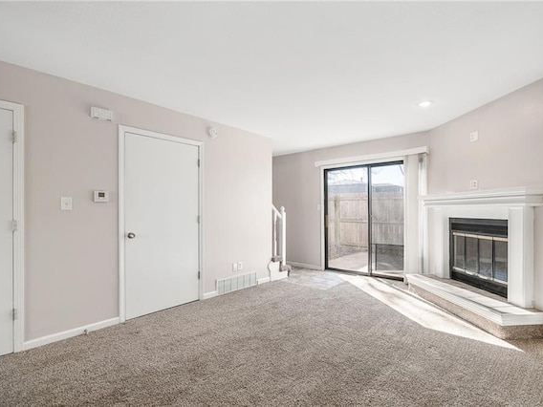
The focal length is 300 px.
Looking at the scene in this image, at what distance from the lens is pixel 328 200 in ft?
19.5

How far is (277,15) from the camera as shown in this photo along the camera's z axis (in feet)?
6.16

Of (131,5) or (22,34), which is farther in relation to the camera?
(22,34)

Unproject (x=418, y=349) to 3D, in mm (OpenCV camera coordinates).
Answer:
(1239, 1229, 2493)

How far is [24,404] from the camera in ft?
6.19

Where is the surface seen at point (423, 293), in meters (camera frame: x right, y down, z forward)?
(2.01, 1.19, 3.88)

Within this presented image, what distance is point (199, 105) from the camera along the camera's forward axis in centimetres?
355

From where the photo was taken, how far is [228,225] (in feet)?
14.4

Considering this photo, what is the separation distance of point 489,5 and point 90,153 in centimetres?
340

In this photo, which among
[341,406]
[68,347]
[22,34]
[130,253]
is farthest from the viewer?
[130,253]

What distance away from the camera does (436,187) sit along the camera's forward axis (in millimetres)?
4420

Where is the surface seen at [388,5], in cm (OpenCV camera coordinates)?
(70, -118, 177)

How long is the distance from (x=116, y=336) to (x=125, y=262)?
0.75 meters

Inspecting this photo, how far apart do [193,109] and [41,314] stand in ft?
8.47

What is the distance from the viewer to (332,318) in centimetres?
324

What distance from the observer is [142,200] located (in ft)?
11.2

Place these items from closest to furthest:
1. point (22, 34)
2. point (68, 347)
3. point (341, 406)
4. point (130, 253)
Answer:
point (341, 406) < point (22, 34) < point (68, 347) < point (130, 253)

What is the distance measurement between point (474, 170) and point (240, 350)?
11.1 feet

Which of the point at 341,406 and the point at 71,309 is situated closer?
the point at 341,406

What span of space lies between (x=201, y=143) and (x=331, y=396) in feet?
10.6

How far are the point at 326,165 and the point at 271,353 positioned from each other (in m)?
4.03

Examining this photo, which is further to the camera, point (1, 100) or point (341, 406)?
point (1, 100)

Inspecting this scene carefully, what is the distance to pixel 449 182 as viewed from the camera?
4.12 m
